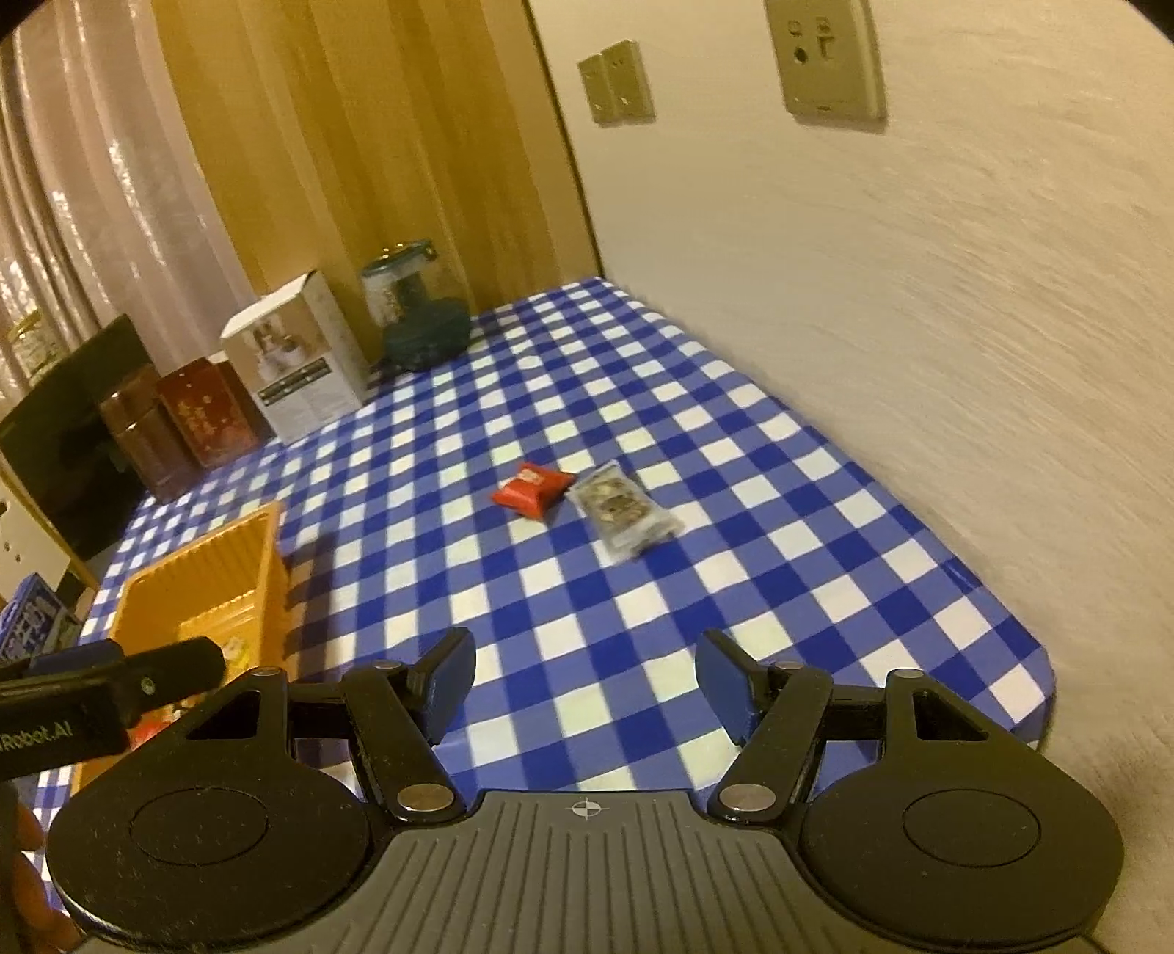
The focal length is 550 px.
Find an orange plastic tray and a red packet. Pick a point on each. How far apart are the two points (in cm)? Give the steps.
Orange plastic tray: at (221, 588), depth ≈ 45.0 cm
Red packet: at (536, 488), depth ≈ 41.8 cm
Difference in the image plane ≈ 33.1 cm
Depth difference = 45.0 − 41.8 = 3.2 cm
Total distance = √(difference in the image plane² + depth difference²) = √(33.1² + 3.2²) = 33.3 cm
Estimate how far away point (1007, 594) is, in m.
0.254
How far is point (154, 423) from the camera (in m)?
0.610
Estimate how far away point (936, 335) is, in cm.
24.8
